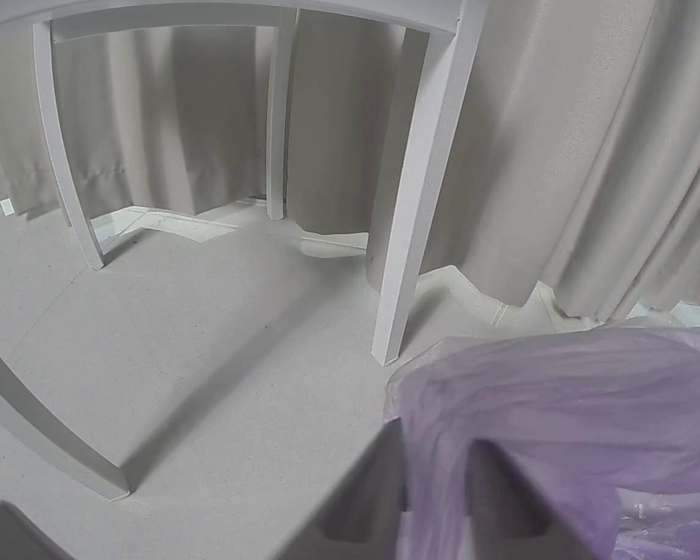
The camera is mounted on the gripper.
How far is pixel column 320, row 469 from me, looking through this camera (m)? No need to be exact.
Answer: 0.30 metres
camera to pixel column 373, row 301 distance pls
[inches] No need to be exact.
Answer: 19 inches
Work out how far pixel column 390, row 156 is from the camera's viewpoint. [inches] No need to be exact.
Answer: 15 inches
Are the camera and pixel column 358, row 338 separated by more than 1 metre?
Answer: Nope
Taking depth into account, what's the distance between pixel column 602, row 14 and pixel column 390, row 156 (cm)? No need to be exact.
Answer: 31 centimetres
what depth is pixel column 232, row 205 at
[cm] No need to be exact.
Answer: 63 centimetres
